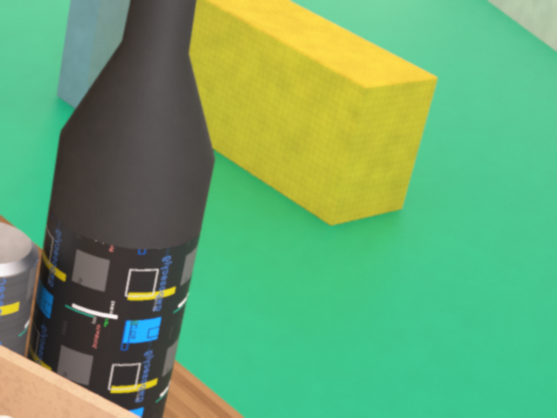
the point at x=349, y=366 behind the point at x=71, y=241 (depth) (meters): 1.86
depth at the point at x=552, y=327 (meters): 2.80
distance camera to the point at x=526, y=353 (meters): 2.68
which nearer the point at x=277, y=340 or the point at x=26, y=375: point at x=26, y=375
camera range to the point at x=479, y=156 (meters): 3.63
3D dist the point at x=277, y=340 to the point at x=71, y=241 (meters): 1.91
